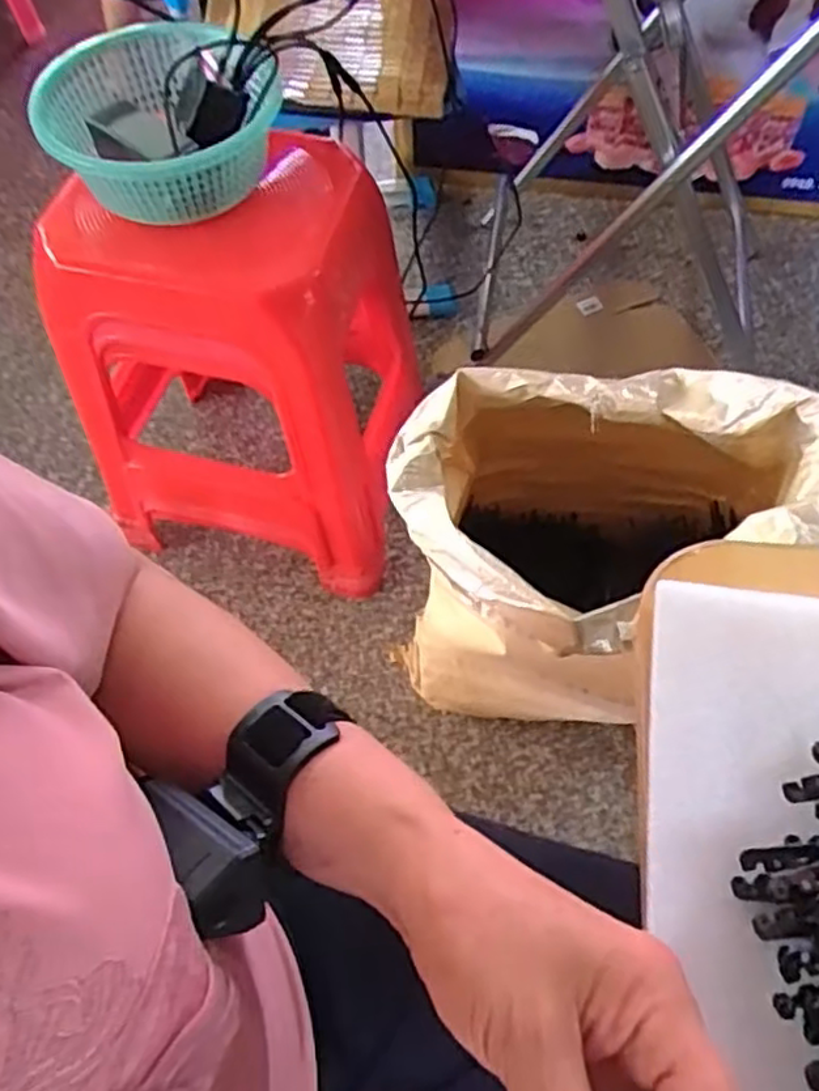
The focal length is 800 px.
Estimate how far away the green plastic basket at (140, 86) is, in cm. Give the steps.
Endpoints: (26, 107), (281, 107)
Physical size: about 26.3 cm
Size in the image = 281 - 26 = 255 px
Distance from the camera = focal length * physical size / size in the image = 800 * 26.3 / 255 = 82.5 cm
